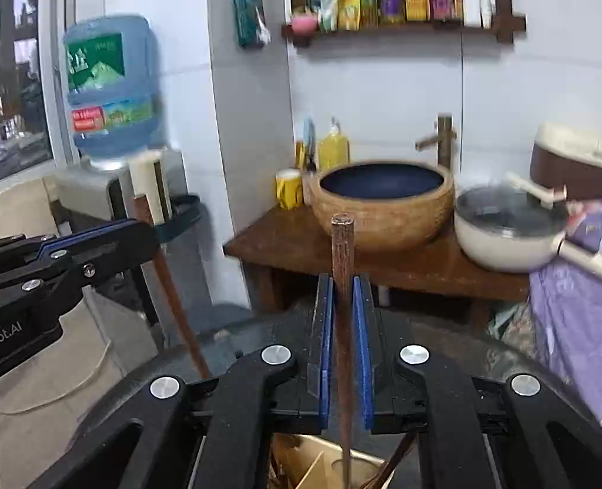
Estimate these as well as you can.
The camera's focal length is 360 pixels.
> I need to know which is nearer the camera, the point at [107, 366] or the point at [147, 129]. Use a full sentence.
Looking at the point at [107, 366] and the point at [147, 129], the camera sits closer to the point at [147, 129].
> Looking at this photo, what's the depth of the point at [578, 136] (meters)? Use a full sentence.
In this image, the depth of the point at [578, 136] is roughly 0.681 meters.
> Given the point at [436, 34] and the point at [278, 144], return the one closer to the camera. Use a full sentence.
In the comparison between the point at [436, 34] and the point at [278, 144], the closer to the camera is the point at [436, 34].
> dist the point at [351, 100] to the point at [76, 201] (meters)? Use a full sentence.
The vector from the point at [351, 100] to the point at [76, 201] has a length of 0.919 meters.
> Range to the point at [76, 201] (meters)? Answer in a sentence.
The camera's distance to the point at [76, 201] comes out to 0.888 meters.
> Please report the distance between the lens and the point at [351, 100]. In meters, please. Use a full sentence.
Relative to the camera, the point at [351, 100] sits at a depth of 1.111 meters.
